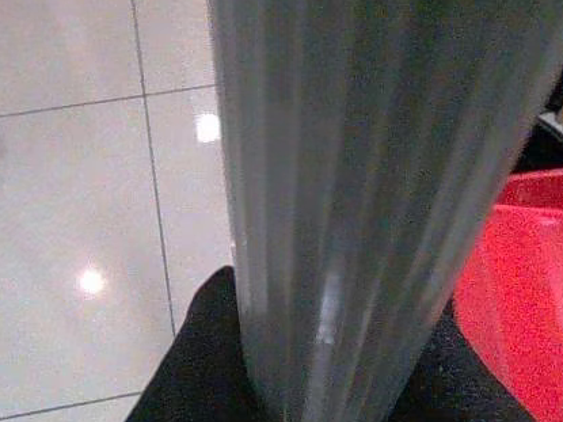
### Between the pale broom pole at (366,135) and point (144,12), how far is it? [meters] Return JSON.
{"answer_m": 1.242}

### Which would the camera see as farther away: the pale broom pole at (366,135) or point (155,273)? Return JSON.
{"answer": "point (155,273)"}

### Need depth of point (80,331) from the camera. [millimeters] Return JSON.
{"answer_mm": 780}

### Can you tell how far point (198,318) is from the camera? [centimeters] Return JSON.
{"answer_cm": 7.5}

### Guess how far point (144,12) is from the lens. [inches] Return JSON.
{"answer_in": 46.7}

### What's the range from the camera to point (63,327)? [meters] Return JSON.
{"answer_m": 0.783}

